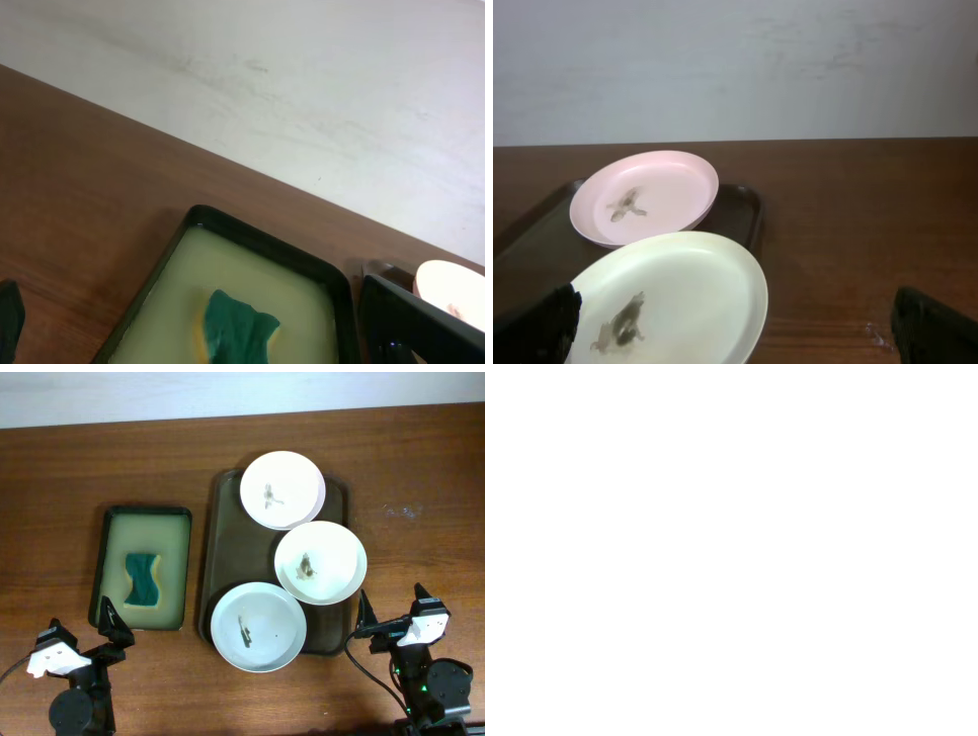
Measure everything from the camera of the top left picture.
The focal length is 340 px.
Q1. Could you work out how far sideways the hand has to go to line up with the sponge at x=235, y=324? Answer in centimeters.
A1. Right: 3.7 cm.

Q2. Would the jaws have to travel up or down in the wrist-cam image to be aimed directly at the sponge at x=235, y=324?
A2. Down.

Q3. Along the direction of approach, how far does the sponge at x=235, y=324 lie ahead of the tips? Answer in centimeters.
A3. 14.2 cm.

